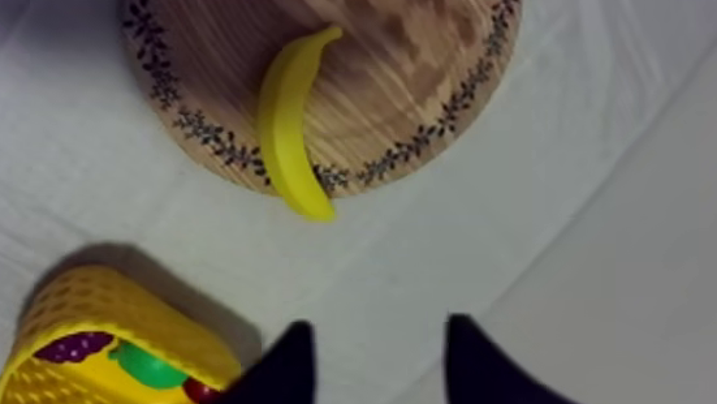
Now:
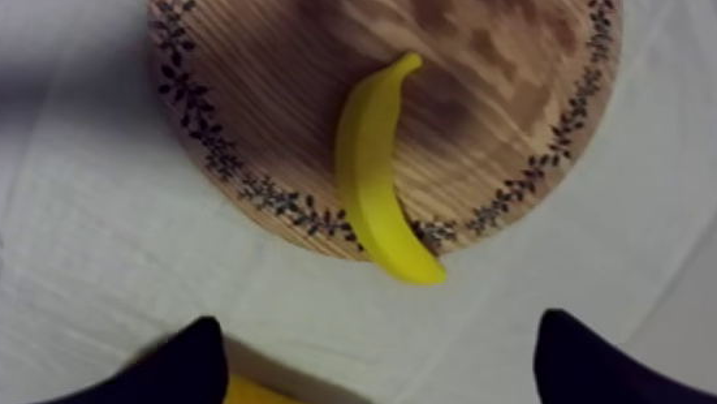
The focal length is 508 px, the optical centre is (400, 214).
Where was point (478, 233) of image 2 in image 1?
[366, 184]
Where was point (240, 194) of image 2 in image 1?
[174, 123]
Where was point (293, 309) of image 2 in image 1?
[201, 232]
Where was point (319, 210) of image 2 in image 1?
[237, 144]
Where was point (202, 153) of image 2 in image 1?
[149, 83]
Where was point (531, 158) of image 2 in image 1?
[421, 127]
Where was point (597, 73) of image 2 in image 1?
[489, 65]
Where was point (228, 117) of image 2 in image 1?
[176, 56]
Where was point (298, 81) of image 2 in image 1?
[238, 35]
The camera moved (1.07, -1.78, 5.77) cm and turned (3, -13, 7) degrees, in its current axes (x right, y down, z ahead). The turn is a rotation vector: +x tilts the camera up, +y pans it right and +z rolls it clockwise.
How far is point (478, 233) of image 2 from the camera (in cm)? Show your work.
Same point in image 1: (366, 184)
Lens distortion: small
Corrected for the turn = (366, 184) rotated by (-3, 13, -7) degrees = (480, 208)
Parallax in y = 208 - 233 = -25 px
Pixels from centre = 208 - 214 = -6 px
Depth = (focal length · move down - pixels from centre · move ahead) / parallax = (508 · (-1.78) - (-6) · 5.77) / (-25) = (-904.24 - (-34.62)) / (-25) = -869.62 / (-25) = 34.8 cm
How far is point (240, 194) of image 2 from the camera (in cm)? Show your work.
Same point in image 1: (174, 123)
Lens distortion: too large to triangulate
Depth ≈ 28.5 cm
